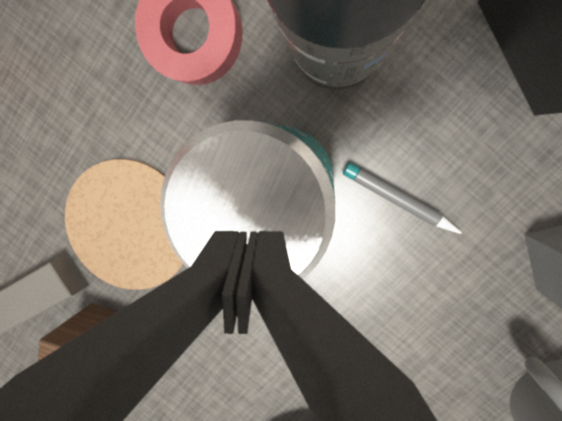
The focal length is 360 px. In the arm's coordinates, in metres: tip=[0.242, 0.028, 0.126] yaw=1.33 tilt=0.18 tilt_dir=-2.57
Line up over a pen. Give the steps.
Pen: pixel (397, 196)
Spot straight below the gripper: (263, 226)
Gap right in the image ≈ 0.070 m
Gap up in the image ≈ -0.003 m
Image right, in the arm's axes = (cos(yaw), sin(yaw)) = (cos(1.33), sin(1.33)) = (0.238, 0.971)
Image up, in the arm's axes = (-sin(yaw), cos(yaw)) = (-0.971, 0.238)
Move = gap right · image right + gap up · image up = 0.070 · (0.238, 0.971) + (-0.003) · (-0.971, 0.238) = (0.020, 0.067) m
Target = tip + move = (0.242, 0.028) + (0.020, 0.067) = (0.262, 0.095) m
Distance to move = √(0.020² + 0.067²) = 0.070 m
Lined up already (within 0.02 m)? 0.070 ≥ 0.02, so no
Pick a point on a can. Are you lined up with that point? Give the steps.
Can: pixel (250, 190)
Spot straight below the gripper: (263, 226)
Gap right in the image ≈ -0.005 m
Gap up in the image ≈ 0.014 m
Image right, in the arm's axes = (cos(yaw), sin(yaw)) = (cos(1.33), sin(1.33)) = (0.238, 0.971)
Image up, in the arm's axes = (-sin(yaw), cos(yaw)) = (-0.971, 0.238)
Move = gap right · image right + gap up · image up = -0.005 · (0.238, 0.971) + 0.014 · (-0.971, 0.238) = (-0.015, -0.002) m
Target = tip + move = (0.242, 0.028) + (-0.015, -0.002) = (0.227, 0.026) m
Distance to move = √((-0.015)² + (-0.002)²) = 0.015 m
Lined up (within 0.02 m)? 0.015 < 0.02, so yes
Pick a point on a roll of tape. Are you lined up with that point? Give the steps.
Roll of tape: pixel (200, 62)
Spot straight below the gripper: (263, 226)
Gap right in the image ≈ -0.056 m
Gap up in the image ≈ 0.079 m
Image right, in the arm's axes = (cos(yaw), sin(yaw)) = (cos(1.33), sin(1.33)) = (0.238, 0.971)
Image up, in the arm's axes = (-sin(yaw), cos(yaw)) = (-0.971, 0.238)
Move = gap right · image right + gap up · image up = -0.056 · (0.238, 0.971) + 0.079 · (-0.971, 0.238) = (-0.090, -0.036) m
Target = tip + move = (0.242, 0.028) + (-0.090, -0.036) = (0.152, -0.008) m
Distance to move = √((-0.090)² + (-0.036)²) = 0.097 m
Lined up (within 0.02 m)? 0.097 ≥ 0.02, so no
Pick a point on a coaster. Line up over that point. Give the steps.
Coaster: pixel (120, 224)
Spot straight below the gripper: (263, 226)
Gap right in the image ≈ -0.129 m
Gap up in the image ≈ -0.034 m
Image right, in the arm's axes = (cos(yaw), sin(yaw)) = (cos(1.33), sin(1.33)) = (0.238, 0.971)
Image up, in the arm's axes = (-sin(yaw), cos(yaw)) = (-0.971, 0.238)
Move = gap right · image right + gap up · image up = -0.129 · (0.238, 0.971) + (-0.034) · (-0.971, 0.238) = (0.002, -0.133) m
Target = tip + move = (0.242, 0.028) + (0.002, -0.133) = (0.244, -0.105) m
Distance to move = √(0.002² + (-0.133)²) = 0.133 m
Lined up already (within 0.02 m)? 0.133 ≥ 0.02, so no
